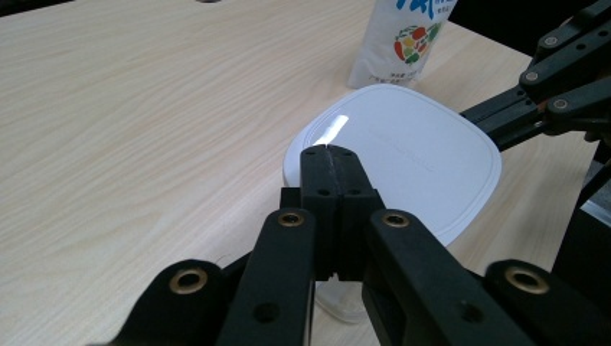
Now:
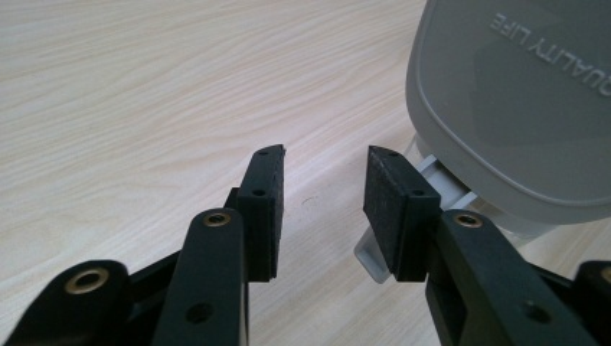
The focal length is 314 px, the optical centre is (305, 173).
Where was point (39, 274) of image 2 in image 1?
out of view
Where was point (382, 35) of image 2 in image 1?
[293, 71]
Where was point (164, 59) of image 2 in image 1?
[68, 127]
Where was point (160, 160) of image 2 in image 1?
[64, 242]
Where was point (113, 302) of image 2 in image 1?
on the gripper
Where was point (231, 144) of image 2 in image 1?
[140, 212]
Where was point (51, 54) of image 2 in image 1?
out of view
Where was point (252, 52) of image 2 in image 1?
[162, 107]
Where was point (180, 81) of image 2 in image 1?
[86, 149]
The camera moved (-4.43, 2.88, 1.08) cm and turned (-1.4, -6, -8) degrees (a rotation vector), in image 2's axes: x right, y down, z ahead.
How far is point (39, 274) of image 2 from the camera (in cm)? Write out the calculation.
Match in image 1: out of view, so can't triangulate
Depth ≈ 16.6 cm
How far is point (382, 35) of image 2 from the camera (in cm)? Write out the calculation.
Match in image 1: (293, 71)
Lens distortion: small
With the camera's turn undone = (293, 71) rotated by (1.4, 6, 8) degrees = (341, 64)
Disparity in x = 341 - 382 = -41 px
Pixels from centre = 341 - 305 = 36 px
Depth = (focal length * move right - pixels from centre * move ahead) / disparity = (314 * (-4.43) - 36 * 1.08) / (-41) = (-1391.02 - 38.88) / (-41) = -1429.9 / (-41) = 34.9 cm
